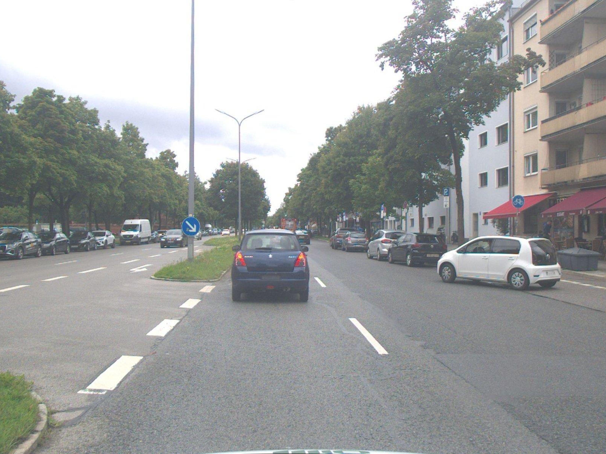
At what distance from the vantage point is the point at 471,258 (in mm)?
18335

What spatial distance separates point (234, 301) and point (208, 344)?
4527 mm

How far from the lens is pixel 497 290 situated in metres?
16.5

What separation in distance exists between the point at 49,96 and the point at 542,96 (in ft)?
109

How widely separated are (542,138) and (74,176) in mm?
31885

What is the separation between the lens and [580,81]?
33626 millimetres

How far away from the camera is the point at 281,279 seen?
1250 centimetres

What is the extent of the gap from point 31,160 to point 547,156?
2998cm

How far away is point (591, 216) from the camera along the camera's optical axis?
31675 millimetres

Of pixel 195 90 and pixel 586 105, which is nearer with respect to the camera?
pixel 195 90

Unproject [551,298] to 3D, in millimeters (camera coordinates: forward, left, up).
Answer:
(14823, -5954, -1639)

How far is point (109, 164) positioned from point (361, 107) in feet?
71.8

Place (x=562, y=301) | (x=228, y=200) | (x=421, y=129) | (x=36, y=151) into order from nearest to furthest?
(x=562, y=301), (x=421, y=129), (x=36, y=151), (x=228, y=200)

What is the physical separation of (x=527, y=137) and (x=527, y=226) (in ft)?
17.6

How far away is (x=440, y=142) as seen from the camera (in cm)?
2892

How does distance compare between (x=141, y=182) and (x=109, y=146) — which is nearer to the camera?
(x=109, y=146)

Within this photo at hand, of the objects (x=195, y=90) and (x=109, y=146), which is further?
(x=109, y=146)

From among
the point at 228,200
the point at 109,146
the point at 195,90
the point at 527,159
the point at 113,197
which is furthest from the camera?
the point at 228,200

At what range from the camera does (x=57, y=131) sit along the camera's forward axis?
4184 cm

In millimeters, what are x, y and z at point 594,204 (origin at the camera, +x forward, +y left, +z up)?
(27548, -12985, 956)

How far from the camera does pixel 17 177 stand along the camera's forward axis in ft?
112

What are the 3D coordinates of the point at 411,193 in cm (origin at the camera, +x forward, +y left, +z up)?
(3445, -605, 178)

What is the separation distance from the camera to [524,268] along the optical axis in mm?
16898
